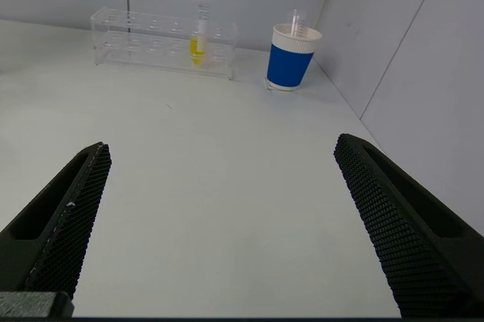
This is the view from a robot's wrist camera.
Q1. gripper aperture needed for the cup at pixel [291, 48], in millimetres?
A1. Around 63 mm

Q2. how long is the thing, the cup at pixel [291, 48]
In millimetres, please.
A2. Around 89 mm

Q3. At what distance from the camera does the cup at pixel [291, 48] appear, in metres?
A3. Around 0.456 m

